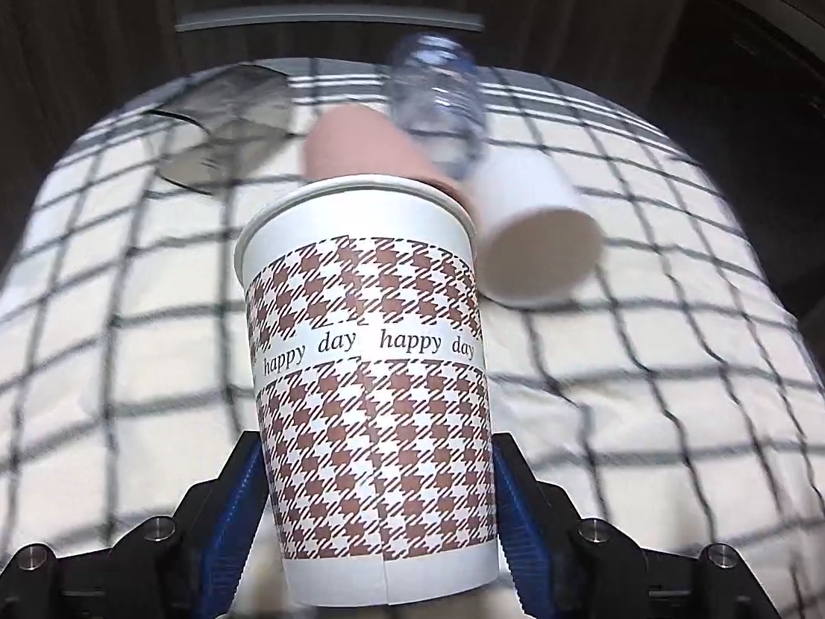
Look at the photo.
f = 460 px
Prompt: If the houndstooth paper cup at [353, 273] and the white cup at [536, 236] swapped places, which one would move rightward in the picture, the white cup at [536, 236] or the houndstooth paper cup at [353, 273]?
A. the houndstooth paper cup
B. the white cup
Response: A. the houndstooth paper cup

Prompt: By the rule that equal-sized things look smaller with distance, which of two equal-sized objects at these positions would seem largest, the white cup at [536, 236] or the houndstooth paper cup at [353, 273]?
A. the houndstooth paper cup
B. the white cup
Response: A. the houndstooth paper cup

